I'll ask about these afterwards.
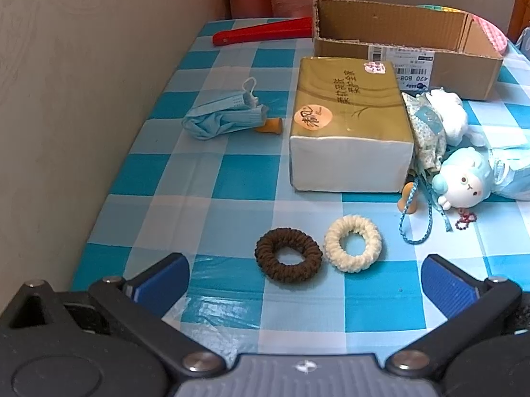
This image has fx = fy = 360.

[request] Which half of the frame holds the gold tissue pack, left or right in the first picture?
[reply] right
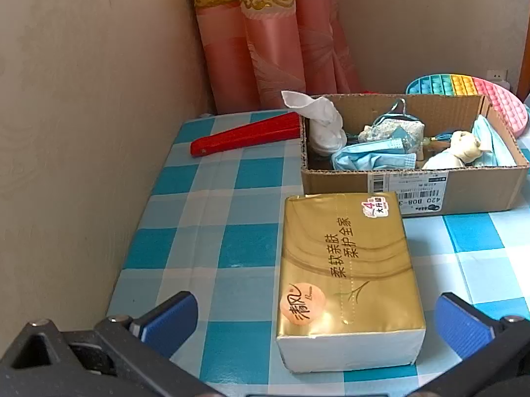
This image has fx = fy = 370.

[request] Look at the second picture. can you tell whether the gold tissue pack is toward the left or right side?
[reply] right
